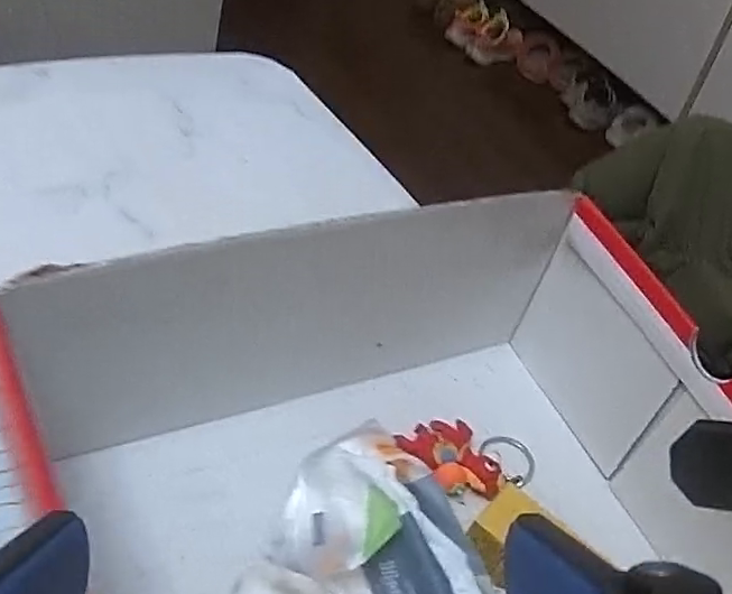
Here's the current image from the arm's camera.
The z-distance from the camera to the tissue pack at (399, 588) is 0.300 meters.
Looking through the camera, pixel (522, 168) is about 2.031 meters away.
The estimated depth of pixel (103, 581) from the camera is 0.309 meters.
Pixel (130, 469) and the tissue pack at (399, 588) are 0.130 meters apart.
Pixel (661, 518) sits 0.378 meters from the camera.
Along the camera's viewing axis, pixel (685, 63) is 1.939 meters out.
